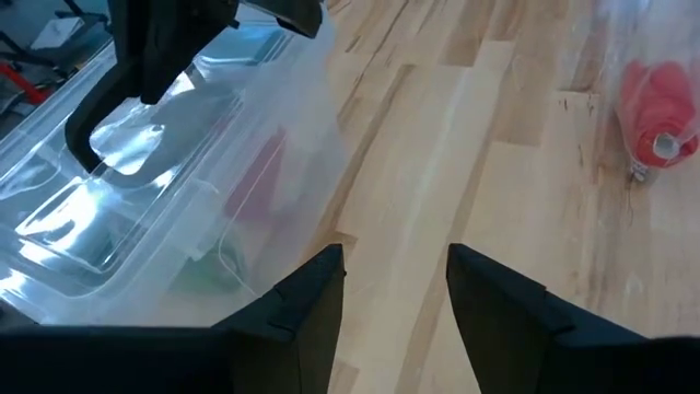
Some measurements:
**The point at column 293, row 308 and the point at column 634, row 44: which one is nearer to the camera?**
The point at column 293, row 308.

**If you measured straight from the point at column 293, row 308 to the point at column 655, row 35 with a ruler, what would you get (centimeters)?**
~53.7 cm.

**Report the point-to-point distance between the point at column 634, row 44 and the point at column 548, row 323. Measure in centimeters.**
~49.2 cm.

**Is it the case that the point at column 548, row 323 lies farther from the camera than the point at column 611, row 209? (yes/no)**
No.

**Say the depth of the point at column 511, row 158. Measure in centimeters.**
~35.1 cm.

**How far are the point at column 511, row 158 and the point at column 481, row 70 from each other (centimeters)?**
~13.6 cm.

